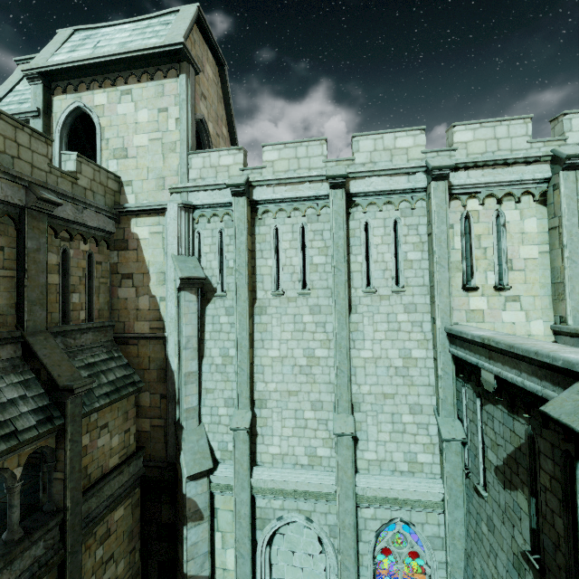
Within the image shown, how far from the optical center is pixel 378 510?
9.18m

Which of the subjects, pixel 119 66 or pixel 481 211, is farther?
pixel 119 66

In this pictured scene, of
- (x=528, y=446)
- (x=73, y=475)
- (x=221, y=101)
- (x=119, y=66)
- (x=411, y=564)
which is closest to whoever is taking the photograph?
(x=528, y=446)

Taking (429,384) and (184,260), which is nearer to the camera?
(429,384)

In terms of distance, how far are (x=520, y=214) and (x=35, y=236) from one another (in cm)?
1464

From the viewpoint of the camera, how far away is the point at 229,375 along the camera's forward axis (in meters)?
10.5

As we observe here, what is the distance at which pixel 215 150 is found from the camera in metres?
10.8

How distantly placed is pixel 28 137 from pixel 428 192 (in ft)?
39.1

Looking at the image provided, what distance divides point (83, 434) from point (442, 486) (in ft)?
35.5

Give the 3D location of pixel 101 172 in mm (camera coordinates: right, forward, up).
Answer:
(-6809, 10500, 4249)

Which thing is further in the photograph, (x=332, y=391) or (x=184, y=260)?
(x=184, y=260)

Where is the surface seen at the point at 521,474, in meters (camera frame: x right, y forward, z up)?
(4.81, 6.00, -3.84)

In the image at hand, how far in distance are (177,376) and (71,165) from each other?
7.87 metres

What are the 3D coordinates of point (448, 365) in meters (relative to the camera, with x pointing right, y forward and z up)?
(4.95, 9.02, -2.38)

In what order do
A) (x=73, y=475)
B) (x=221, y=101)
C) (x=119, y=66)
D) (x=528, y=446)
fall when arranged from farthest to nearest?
(x=221, y=101) → (x=119, y=66) → (x=73, y=475) → (x=528, y=446)

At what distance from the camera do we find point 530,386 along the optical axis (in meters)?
5.26

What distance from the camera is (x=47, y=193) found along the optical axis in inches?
320

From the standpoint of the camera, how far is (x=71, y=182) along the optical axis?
9.28 meters

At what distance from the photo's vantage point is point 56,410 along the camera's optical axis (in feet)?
24.9

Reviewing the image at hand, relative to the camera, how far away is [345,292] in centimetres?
957

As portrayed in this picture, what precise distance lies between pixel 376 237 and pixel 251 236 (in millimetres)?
4489

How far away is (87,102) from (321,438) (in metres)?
15.8

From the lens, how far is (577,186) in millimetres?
8586
